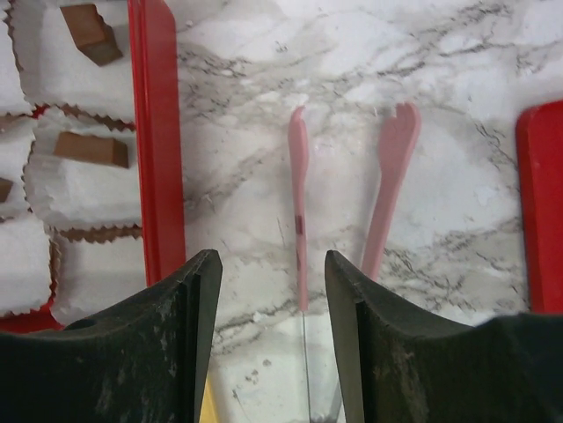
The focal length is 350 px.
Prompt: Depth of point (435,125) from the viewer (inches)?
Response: Approx. 8.8 inches.

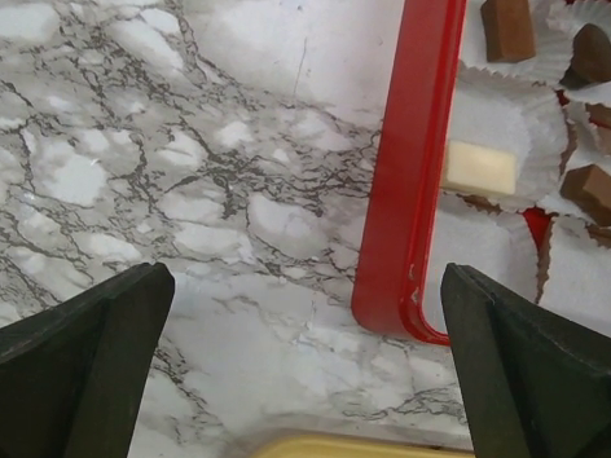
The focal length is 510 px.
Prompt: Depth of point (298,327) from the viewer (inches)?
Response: Approx. 8.9 inches.

